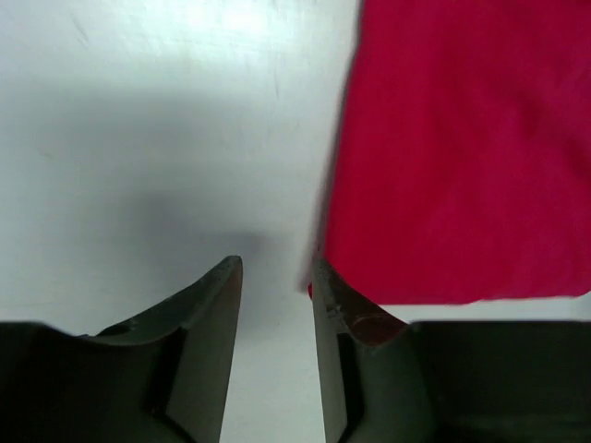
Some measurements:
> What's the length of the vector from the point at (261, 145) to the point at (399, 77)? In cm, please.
Roughly 7.3cm
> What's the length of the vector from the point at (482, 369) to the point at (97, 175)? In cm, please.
Roughly 16.8cm
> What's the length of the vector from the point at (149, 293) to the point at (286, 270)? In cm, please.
Roughly 7.4cm
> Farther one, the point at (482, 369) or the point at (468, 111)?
The point at (468, 111)
